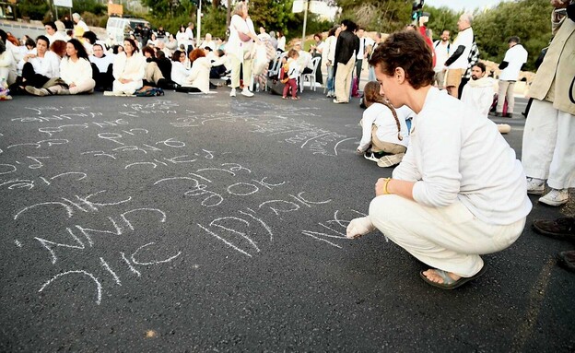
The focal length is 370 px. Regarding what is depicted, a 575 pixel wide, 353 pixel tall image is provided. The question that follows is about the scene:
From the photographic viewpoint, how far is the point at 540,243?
291cm

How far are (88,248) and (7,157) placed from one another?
7.92ft

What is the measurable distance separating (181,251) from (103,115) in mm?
4954

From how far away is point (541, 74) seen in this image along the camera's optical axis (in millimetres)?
3531

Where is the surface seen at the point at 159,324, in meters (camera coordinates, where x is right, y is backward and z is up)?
(-0.62, -1.78, -0.72)

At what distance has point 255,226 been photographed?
2834 mm

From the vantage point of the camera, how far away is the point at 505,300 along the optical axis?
218cm

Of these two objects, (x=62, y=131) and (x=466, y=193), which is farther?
(x=62, y=131)

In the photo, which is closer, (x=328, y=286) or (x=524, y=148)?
(x=328, y=286)

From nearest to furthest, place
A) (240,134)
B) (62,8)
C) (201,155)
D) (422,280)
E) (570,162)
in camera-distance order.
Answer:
1. (422,280)
2. (570,162)
3. (201,155)
4. (240,134)
5. (62,8)

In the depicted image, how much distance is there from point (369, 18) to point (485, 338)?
4233 cm

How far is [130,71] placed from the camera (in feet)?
29.4

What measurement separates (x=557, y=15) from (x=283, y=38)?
46.1 feet

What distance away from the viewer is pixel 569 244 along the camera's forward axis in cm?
293

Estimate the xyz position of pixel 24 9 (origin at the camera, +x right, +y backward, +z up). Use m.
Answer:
(-27.88, -38.75, 17.68)

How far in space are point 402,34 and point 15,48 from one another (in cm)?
1037

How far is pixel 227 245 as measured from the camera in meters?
2.54

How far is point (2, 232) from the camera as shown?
8.11 feet

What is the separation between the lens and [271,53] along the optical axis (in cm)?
1130

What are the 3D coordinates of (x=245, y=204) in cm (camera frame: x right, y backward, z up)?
(-37, -321, -24)

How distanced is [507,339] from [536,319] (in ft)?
1.02

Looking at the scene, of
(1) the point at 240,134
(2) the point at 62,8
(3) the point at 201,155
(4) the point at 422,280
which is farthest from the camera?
(2) the point at 62,8

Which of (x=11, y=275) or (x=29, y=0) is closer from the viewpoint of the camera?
(x=11, y=275)
